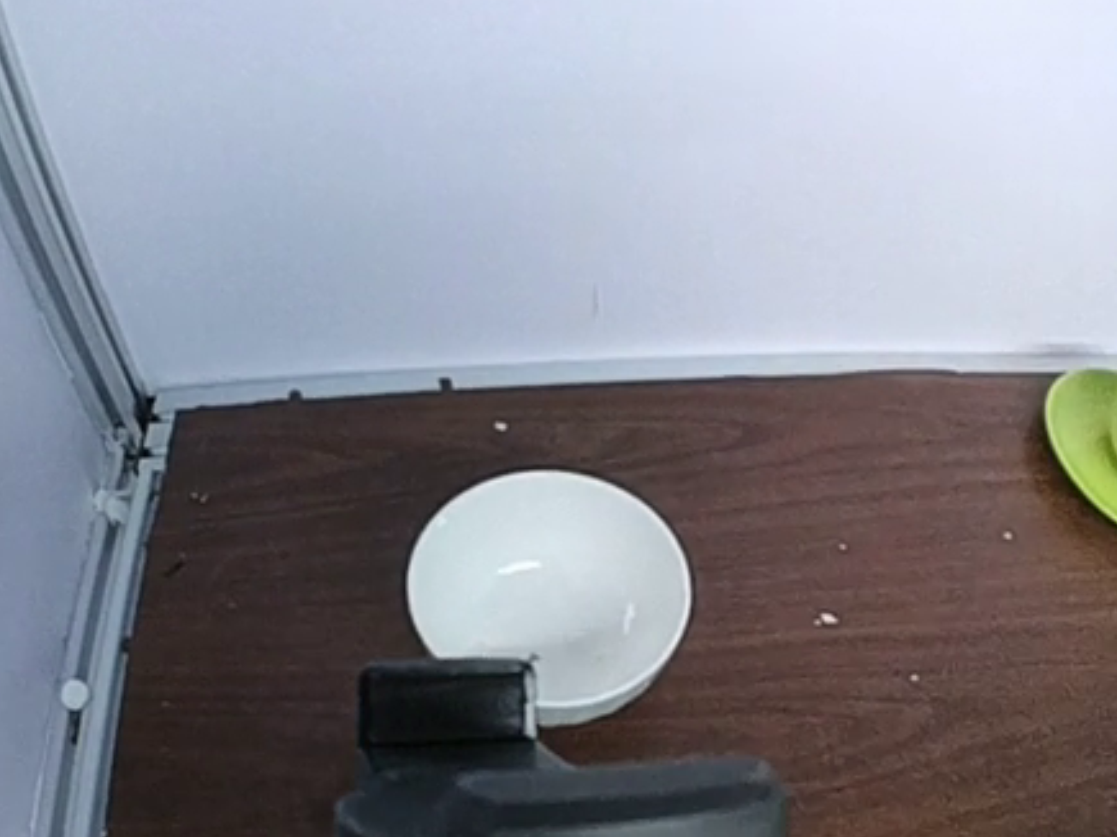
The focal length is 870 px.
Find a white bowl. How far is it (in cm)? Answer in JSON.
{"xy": [550, 568], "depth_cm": 40.8}
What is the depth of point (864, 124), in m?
0.423
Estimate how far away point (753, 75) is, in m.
0.403
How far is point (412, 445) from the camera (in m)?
0.499
